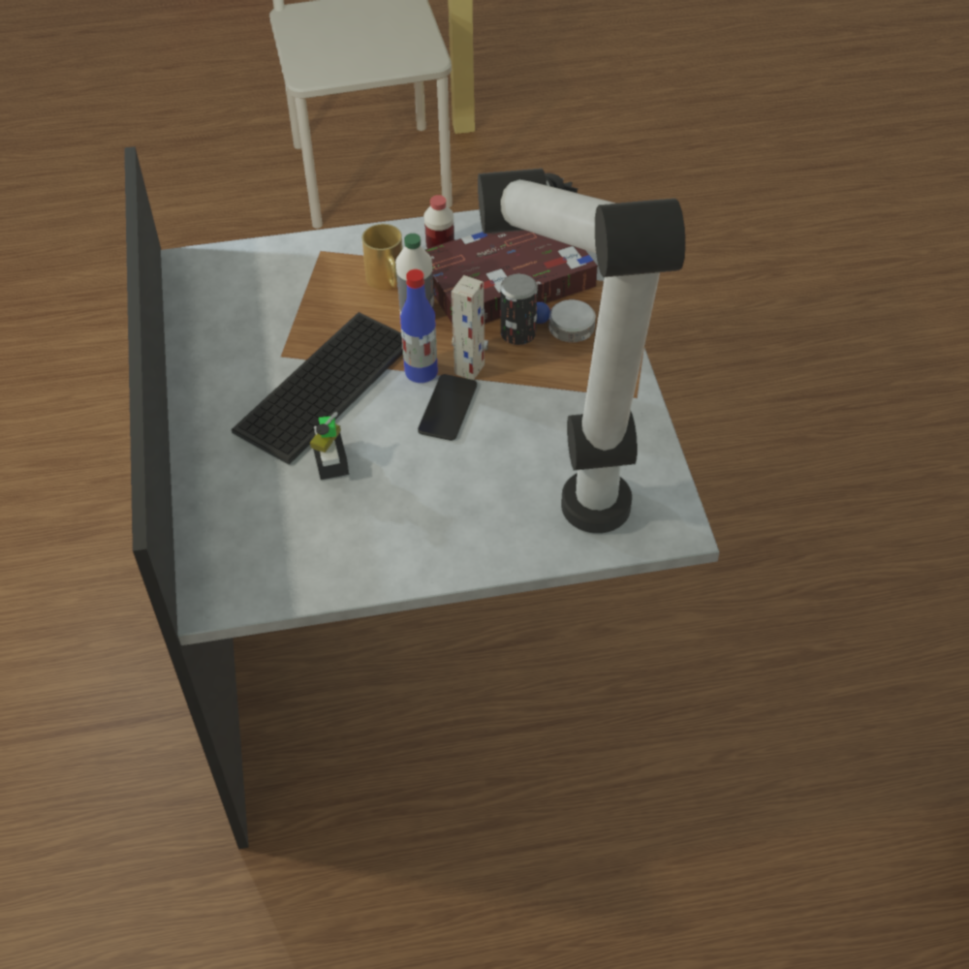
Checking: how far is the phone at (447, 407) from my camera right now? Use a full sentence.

The distance from the camera to the phone at (447, 407) is 2.37 m.

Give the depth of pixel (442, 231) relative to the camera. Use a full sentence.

From the lens, pixel (442, 231) is about 2.58 m away.

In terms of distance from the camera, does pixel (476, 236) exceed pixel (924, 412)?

no

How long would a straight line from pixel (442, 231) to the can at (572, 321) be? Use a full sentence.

The 3D distance between pixel (442, 231) and the can at (572, 321) comes to 0.32 m.

